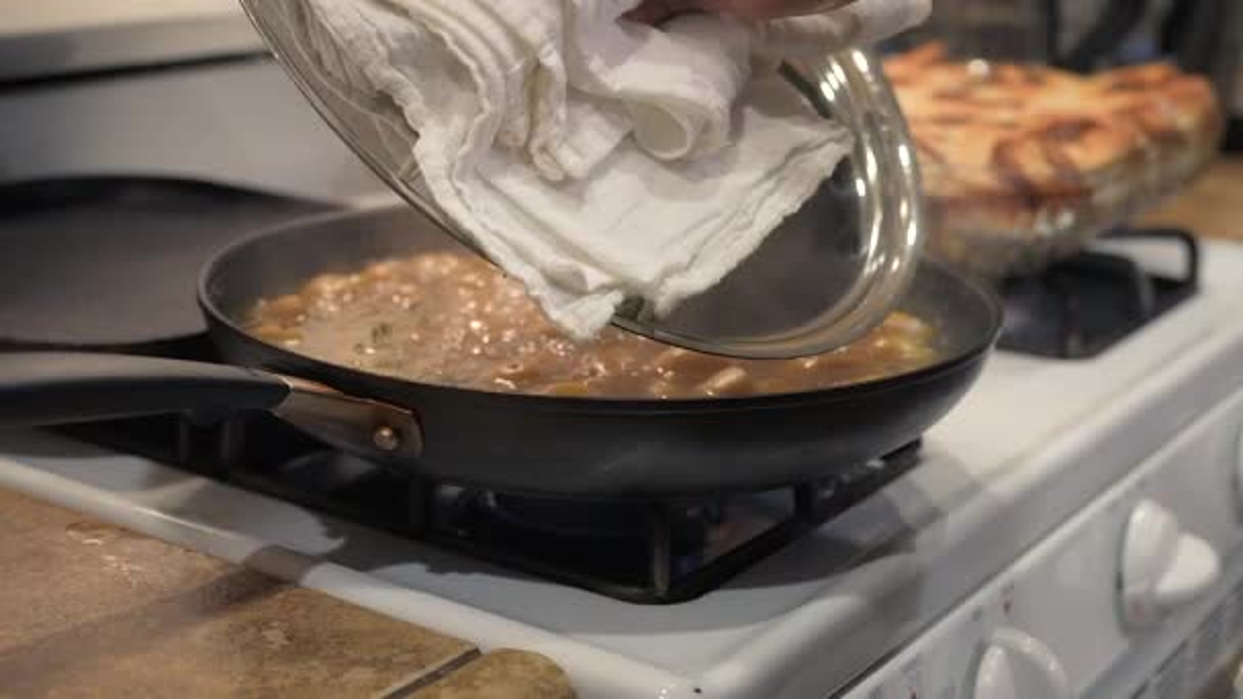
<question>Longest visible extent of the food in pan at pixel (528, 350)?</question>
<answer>About 25.7 cm.</answer>
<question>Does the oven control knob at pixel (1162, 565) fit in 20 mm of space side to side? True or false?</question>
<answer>False.</answer>
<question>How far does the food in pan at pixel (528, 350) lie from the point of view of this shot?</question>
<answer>About 88.1 cm.</answer>
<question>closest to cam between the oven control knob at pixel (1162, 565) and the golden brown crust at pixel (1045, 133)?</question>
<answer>The oven control knob is nearer.</answer>
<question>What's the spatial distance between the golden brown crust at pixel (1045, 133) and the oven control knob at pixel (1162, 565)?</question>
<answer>approx 32.0 cm</answer>
